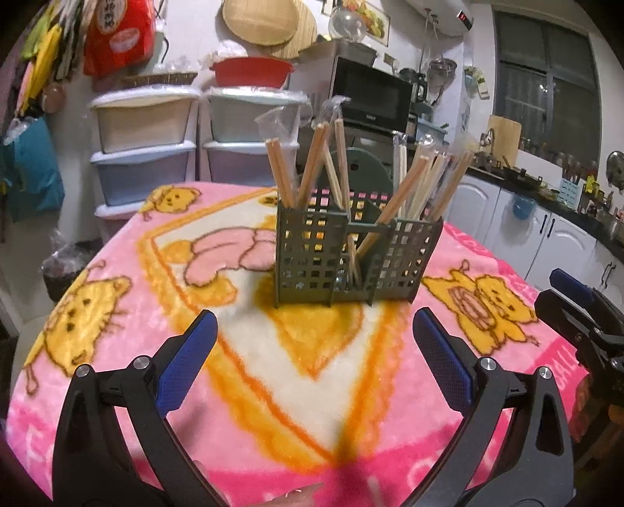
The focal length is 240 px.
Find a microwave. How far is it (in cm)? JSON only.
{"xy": [380, 97], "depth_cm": 82.4}
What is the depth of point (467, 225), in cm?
147.0
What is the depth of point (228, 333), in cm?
20.9
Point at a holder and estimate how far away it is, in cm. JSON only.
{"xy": [311, 249], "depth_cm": 23.0}
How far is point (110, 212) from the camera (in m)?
0.518
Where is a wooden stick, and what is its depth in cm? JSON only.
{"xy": [443, 201], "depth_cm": 22.8}
